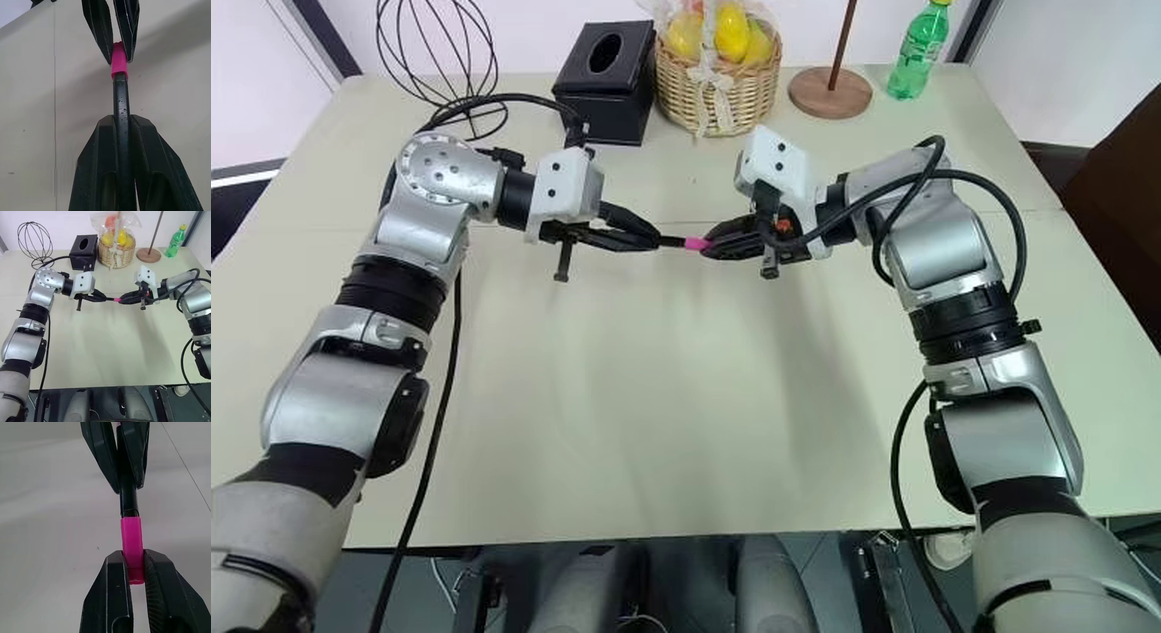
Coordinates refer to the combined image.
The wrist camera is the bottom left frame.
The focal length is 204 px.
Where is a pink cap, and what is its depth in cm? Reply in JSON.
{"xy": [131, 541], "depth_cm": 9.6}
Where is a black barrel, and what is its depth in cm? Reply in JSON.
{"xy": [129, 505], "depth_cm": 10.6}
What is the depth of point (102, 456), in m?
0.107
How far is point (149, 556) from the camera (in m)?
0.084
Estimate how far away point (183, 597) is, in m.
0.064
